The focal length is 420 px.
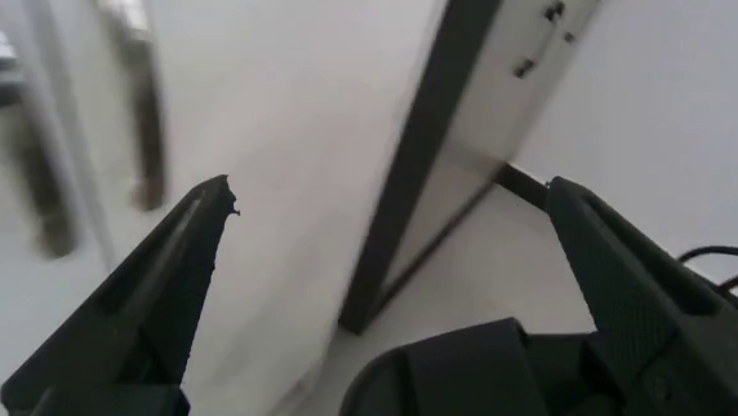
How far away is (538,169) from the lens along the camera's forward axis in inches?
45.27

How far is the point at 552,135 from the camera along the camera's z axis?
3.482ft

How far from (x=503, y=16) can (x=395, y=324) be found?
0.597 m

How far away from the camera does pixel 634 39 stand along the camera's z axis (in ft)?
2.886

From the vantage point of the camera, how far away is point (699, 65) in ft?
2.833

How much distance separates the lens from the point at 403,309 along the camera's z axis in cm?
87.6

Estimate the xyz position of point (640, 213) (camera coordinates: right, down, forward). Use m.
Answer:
(0.684, 0.014, 1.071)

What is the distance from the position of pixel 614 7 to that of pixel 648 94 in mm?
214

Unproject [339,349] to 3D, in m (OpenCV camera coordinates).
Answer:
(-0.056, 0.269, 0.804)

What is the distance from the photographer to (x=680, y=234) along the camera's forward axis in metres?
1.061

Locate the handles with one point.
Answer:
[139,97]

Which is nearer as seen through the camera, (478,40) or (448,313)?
(478,40)

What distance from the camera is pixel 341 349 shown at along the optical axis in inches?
31.65

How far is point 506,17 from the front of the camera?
0.460m

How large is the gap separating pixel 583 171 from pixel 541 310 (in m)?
0.374

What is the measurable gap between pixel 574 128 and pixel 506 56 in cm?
59.2
